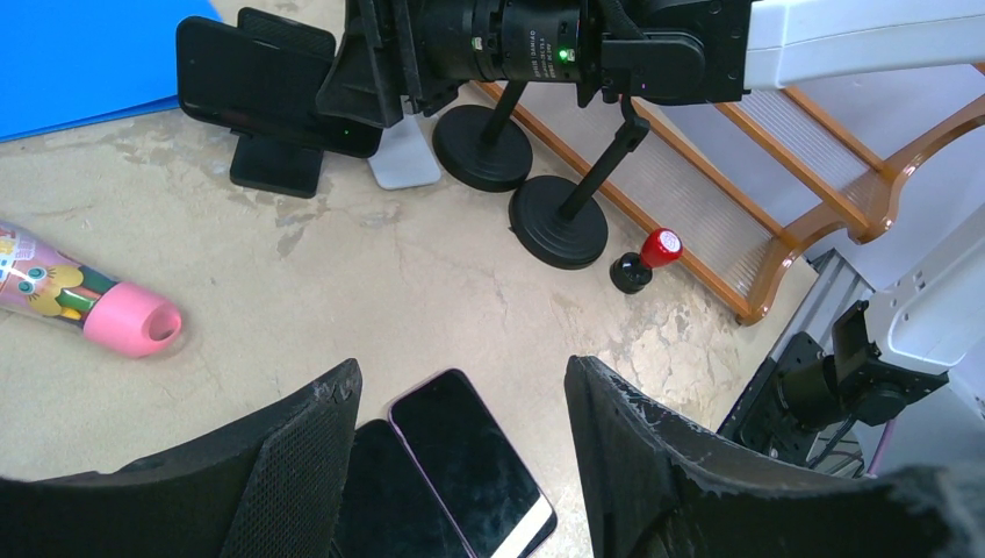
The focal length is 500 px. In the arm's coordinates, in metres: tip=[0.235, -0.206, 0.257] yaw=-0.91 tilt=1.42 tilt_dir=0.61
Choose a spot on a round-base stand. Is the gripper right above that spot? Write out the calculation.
Round-base stand: pixel (566, 241)
Where the gripper would land: (361, 502)
Offset right in the image ≈ 0.163 m
Offset up in the image ≈ 0.253 m
Image right, in the arm's axes = (cos(yaw), sin(yaw)) = (cos(-0.91), sin(-0.91)) = (0.614, -0.790)
Image up, in the arm's axes = (-sin(yaw), cos(yaw)) = (0.790, 0.614)
Move = offset right · image right + offset up · image up = 0.163 · (0.614, -0.790) + 0.253 · (0.790, 0.614) = (0.300, 0.027) m
Goal = tip + move = (0.235, -0.206) + (0.300, 0.027) = (0.535, -0.179) m
Length of the move = √(0.300² + 0.027²) = 0.301 m
Lined up (within 0.02 m)? 0.301 ≥ 0.02, so no
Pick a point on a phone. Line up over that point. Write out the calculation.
Phone: pixel (501, 512)
Where the gripper would land: (361, 502)
Offset right in the image ≈ 0.101 m
Offset up in the image ≈ -0.001 m
Image right, in the arm's axes = (cos(yaw), sin(yaw)) = (cos(-0.91), sin(-0.91)) = (0.614, -0.790)
Image up, in the arm's axes = (-sin(yaw), cos(yaw)) = (0.790, 0.614)
Move = offset right · image right + offset up · image up = 0.101 · (0.614, -0.790) + (-0.001) · (0.790, 0.614) = (0.061, -0.080) m
Goal = tip + move = (0.235, -0.206) + (0.061, -0.080) = (0.296, -0.286) m
Length of the move = √(0.061² + (-0.080)²) = 0.101 m
Lined up before moving (within 0.02 m)? 0.101 ≥ 0.02, so no
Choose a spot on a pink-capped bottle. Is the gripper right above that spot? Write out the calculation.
Pink-capped bottle: pixel (52, 290)
Where the gripper would land: (361, 502)
Offset right in the image ≈ -0.203 m
Offset up in the image ≈ 0.096 m
Image right, in the arm's axes = (cos(yaw), sin(yaw)) = (cos(-0.91), sin(-0.91)) = (0.614, -0.790)
Image up, in the arm's axes = (-sin(yaw), cos(yaw)) = (0.790, 0.614)
Move = offset right · image right + offset up · image up = -0.203 · (0.614, -0.790) + 0.096 · (0.790, 0.614) = (-0.049, 0.219) m
Goal = tip + move = (0.235, -0.206) + (-0.049, 0.219) = (0.186, 0.013) m
Length of the move = √((-0.049)² + 0.219²) = 0.224 m
Lined up (within 0.02 m)? 0.224 ≥ 0.02, so no
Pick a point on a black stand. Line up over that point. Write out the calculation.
Black stand: pixel (483, 151)
Where the gripper would land: (361, 502)
Offset right in the image ≈ 0.071 m
Offset up in the image ≈ 0.342 m
Image right, in the arm's axes = (cos(yaw), sin(yaw)) = (cos(-0.91), sin(-0.91)) = (0.614, -0.790)
Image up, in the arm's axes = (-sin(yaw), cos(yaw)) = (0.790, 0.614)
Move = offset right · image right + offset up · image up = 0.071 · (0.614, -0.790) + 0.342 · (0.790, 0.614) = (0.314, 0.154) m
Goal = tip + move = (0.235, -0.206) + (0.314, 0.154) = (0.549, -0.052) m
Length of the move = √(0.314² + 0.154²) = 0.350 m
Lined up before moving (within 0.02 m)? 0.350 ≥ 0.02, so no
